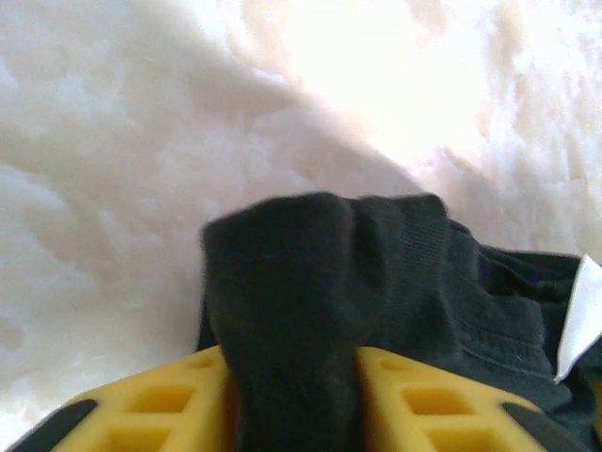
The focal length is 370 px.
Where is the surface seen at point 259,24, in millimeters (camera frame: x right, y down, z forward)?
(-13, -76, 137)

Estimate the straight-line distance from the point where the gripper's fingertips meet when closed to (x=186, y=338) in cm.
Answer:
4.8

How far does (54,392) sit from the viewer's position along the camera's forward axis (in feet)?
0.34

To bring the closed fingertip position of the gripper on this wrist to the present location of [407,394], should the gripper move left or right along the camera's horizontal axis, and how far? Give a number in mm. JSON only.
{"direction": "right", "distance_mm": 21}

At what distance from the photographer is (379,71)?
17.1 centimetres

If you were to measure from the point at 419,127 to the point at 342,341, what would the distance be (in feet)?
0.47

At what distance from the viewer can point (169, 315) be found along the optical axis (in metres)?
0.12

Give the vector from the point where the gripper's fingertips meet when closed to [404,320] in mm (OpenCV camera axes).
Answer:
(32, -7, 15)

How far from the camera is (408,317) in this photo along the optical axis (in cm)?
11.0

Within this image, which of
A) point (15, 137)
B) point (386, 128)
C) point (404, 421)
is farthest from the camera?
point (386, 128)

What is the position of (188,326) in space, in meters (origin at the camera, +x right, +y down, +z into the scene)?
(-0.036, 0.033, 0.124)

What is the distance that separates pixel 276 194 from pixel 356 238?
52 millimetres

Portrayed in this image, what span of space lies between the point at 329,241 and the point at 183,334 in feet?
0.23

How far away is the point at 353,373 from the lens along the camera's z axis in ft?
0.25

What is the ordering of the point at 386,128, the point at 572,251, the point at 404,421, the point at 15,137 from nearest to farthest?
the point at 404,421 → the point at 15,137 → the point at 386,128 → the point at 572,251

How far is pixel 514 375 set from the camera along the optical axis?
0.13 m

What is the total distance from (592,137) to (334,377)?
1.146 ft

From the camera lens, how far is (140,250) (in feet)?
0.38

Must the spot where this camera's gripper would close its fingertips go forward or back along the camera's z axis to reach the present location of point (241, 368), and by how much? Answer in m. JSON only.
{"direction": "back", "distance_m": 0.020}

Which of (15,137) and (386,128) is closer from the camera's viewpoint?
(15,137)

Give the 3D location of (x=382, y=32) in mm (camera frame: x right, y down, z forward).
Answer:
(41, -92, 172)

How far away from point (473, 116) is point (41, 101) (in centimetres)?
20.8

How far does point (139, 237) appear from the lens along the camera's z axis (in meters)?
0.12

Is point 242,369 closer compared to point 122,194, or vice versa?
point 242,369

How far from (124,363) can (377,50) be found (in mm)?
164

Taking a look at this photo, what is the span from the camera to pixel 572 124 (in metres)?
0.28

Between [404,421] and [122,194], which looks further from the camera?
[122,194]
